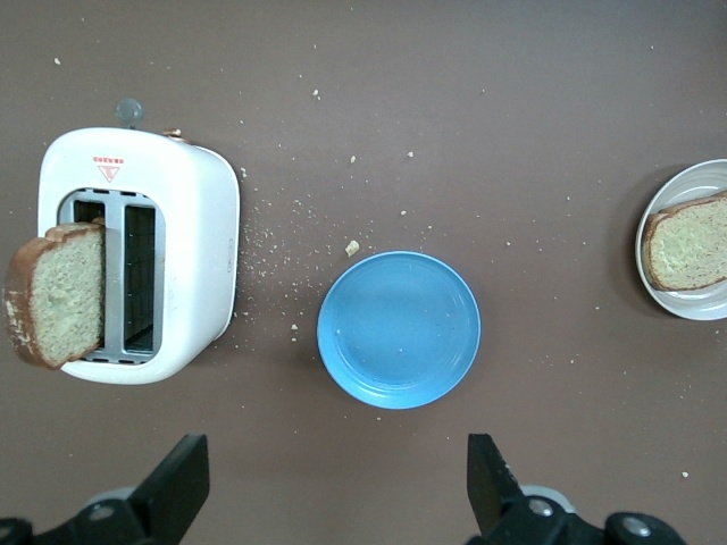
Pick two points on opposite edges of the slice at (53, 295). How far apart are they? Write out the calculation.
True size ≈ 10.7 cm
Edges: (53, 227), (53, 368)
Apparent size = 368 - 227 = 141 px
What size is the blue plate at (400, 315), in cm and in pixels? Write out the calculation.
True size ≈ 19.8 cm
Edges: (318, 329), (479, 329)
Apparent size = 479 - 318 = 161 px
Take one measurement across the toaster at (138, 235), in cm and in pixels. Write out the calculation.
True size ≈ 21.5 cm
Edges: (138, 131), (138, 383)
Apparent size = 383 - 131 = 252 px
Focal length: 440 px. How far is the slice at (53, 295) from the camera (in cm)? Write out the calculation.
Distance from the camera = focal length · true size / apparent size = 440 · 10.7 / 141 = 33.4 cm
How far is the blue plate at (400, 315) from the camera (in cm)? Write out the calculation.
Distance from the camera = focal length · true size / apparent size = 440 · 19.8 / 161 = 54.1 cm
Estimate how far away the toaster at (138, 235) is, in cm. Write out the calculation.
Distance from the camera = focal length · true size / apparent size = 440 · 21.5 / 252 = 37.5 cm
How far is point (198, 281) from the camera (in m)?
0.391
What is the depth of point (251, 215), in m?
0.525
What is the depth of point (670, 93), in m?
0.524
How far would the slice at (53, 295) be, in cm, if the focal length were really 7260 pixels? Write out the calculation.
Distance from the camera = focal length · true size / apparent size = 7260 · 10.7 / 141 = 550.9 cm
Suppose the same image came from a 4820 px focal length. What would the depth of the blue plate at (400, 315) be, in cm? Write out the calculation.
Distance from the camera = focal length · true size / apparent size = 4820 · 19.8 / 161 = 592.8 cm
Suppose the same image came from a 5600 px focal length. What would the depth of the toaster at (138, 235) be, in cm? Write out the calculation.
Distance from the camera = focal length · true size / apparent size = 5600 · 21.5 / 252 = 477.8 cm
